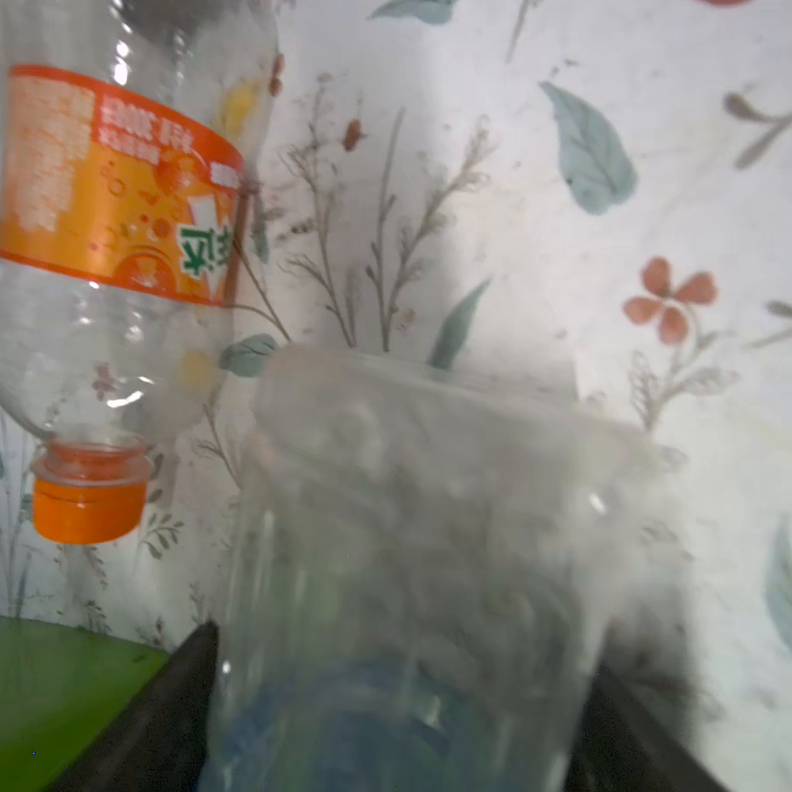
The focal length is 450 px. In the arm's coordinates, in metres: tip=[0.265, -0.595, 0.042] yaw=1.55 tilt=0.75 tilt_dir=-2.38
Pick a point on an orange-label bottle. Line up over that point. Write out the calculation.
Orange-label bottle: pixel (117, 177)
Going straight down, the gripper lands at: (426, 611)
Gap right in the picture ≈ -0.054 m
Gap up in the picture ≈ 0.100 m
Picture right, in the arm's axes = (cos(yaw), sin(yaw)) = (cos(1.55), sin(1.55)) = (0.021, 1.000)
Picture up, in the arm's axes = (-sin(yaw), cos(yaw)) = (-1.000, 0.021)
Move = gap right · picture right + gap up · picture up = -0.054 · (0.021, 1.000) + 0.100 · (-1.000, 0.021) = (-0.101, -0.052) m
New position = tip + move = (0.265, -0.595) + (-0.101, -0.052) = (0.164, -0.647) m
Distance to move = √((-0.101)² + (-0.052)²) = 0.114 m
Lined up before the move (within 0.02 m)? 0.114 ≥ 0.02, so no
